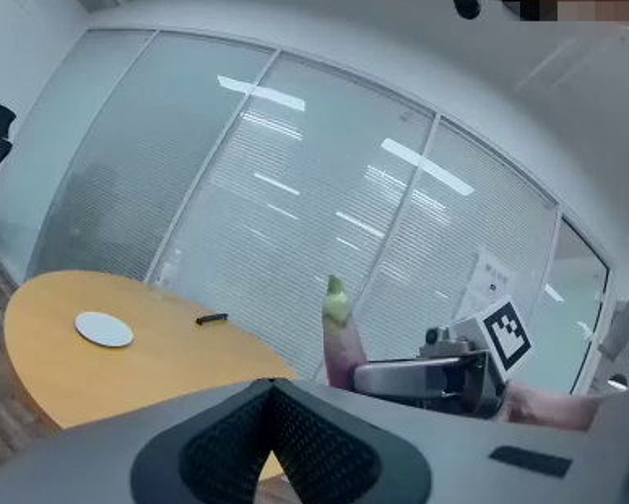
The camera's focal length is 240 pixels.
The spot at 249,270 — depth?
1235 mm
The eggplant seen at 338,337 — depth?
206 mm
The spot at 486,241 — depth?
1288 mm
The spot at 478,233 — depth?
1291 mm
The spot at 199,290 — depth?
1210 mm
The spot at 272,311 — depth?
1218 mm
